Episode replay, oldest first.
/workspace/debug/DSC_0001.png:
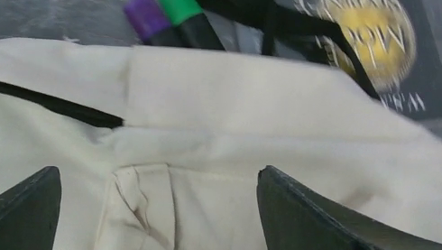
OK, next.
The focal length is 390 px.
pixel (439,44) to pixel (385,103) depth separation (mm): 58
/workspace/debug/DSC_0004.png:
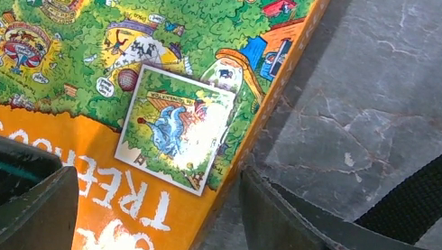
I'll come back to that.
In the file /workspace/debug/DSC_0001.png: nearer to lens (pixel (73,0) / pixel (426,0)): pixel (73,0)
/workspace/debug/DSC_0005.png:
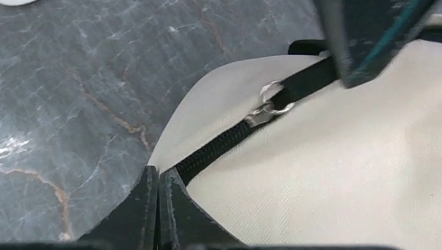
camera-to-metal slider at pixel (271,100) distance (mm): 157
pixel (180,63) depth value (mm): 280
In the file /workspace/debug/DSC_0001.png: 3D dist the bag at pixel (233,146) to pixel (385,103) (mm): 161
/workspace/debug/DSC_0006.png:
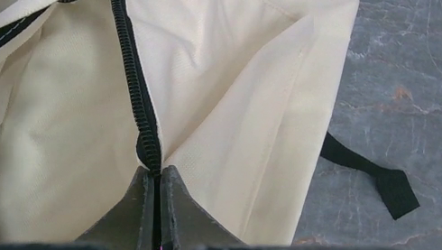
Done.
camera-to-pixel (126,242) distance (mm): 76
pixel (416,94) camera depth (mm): 384
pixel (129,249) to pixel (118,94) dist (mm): 162
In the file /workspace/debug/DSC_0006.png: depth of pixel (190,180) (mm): 228
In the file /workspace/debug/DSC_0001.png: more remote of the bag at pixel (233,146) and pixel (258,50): pixel (258,50)
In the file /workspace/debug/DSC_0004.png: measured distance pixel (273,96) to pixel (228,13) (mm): 33
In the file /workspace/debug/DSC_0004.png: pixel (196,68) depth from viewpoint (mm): 139
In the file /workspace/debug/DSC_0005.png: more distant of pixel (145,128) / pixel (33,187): pixel (145,128)
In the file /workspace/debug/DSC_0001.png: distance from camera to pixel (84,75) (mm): 225
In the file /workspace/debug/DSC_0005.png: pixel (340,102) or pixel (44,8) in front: pixel (340,102)
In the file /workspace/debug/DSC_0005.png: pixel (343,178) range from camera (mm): 220
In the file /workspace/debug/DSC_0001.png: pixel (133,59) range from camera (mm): 234
